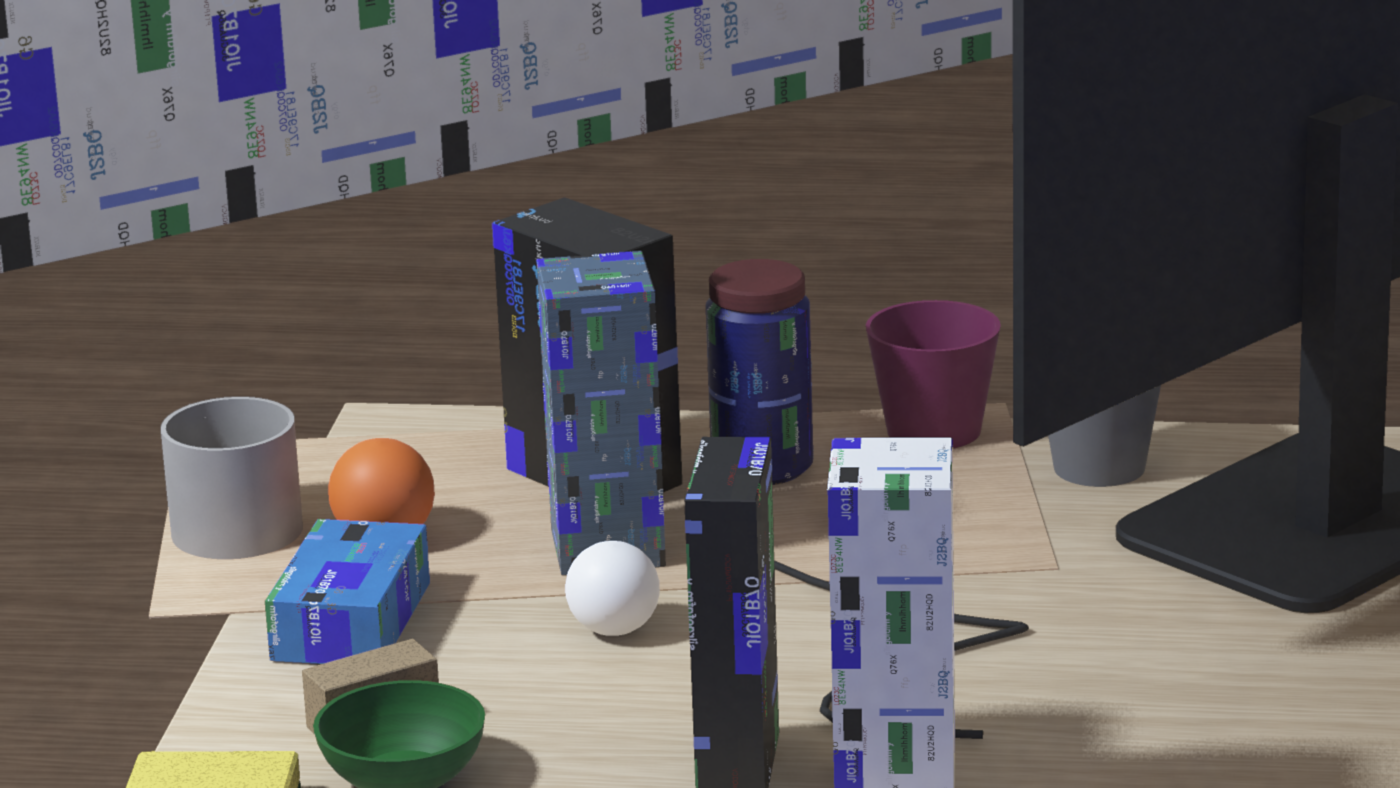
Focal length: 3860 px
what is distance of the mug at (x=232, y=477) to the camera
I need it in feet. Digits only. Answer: 7.9
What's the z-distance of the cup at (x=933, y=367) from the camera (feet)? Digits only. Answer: 8.3
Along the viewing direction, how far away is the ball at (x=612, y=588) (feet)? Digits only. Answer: 7.5
